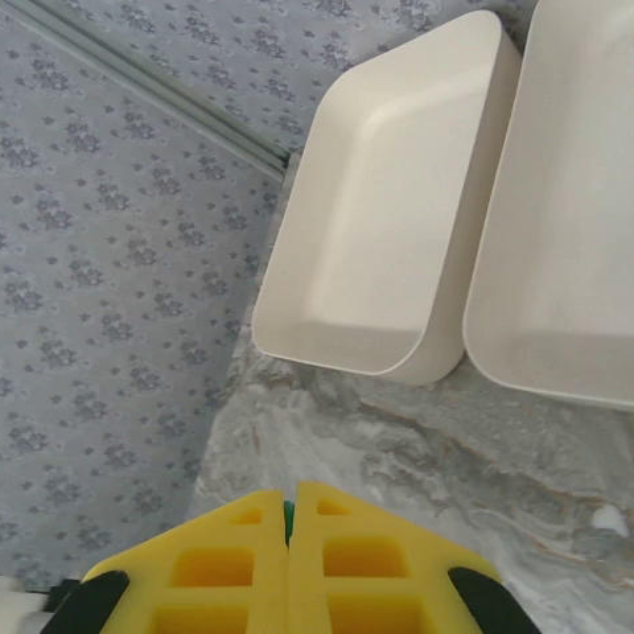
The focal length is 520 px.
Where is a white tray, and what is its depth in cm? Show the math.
Pixel: (362, 296)
Edges: (351, 370), (416, 38)
Span in pixels = √((416 − 351)² + (370 − 38)²) = 338 px
True span ≈ 35.5 cm
Distance = focal length × true span ÷ span in pixels = 520 × 35.5 ÷ 338 = 54.6 cm
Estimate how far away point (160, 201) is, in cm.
77.3
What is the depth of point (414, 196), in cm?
57.4
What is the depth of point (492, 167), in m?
0.437
